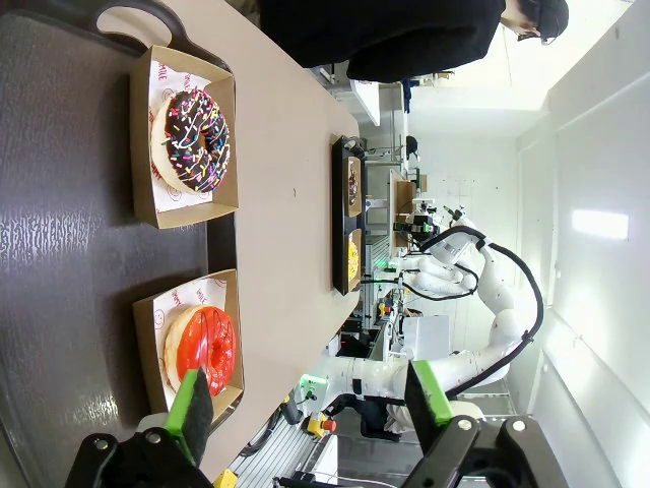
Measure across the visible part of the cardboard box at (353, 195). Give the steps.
Physical size: about 15.3 cm
Edges: (353, 158), (353, 216)
Size in the image = 216 - 158 = 58 px
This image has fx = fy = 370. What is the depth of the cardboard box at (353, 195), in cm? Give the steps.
Depth = focal length * physical size / size in the image = 370 * 15.3 / 58 = 97.6 cm
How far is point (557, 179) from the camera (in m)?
3.024
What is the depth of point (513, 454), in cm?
7.7
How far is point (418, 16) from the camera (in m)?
0.653
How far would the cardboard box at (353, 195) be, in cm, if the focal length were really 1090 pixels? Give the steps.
Depth = focal length * physical size / size in the image = 1090 * 15.3 / 58 = 287.5 cm
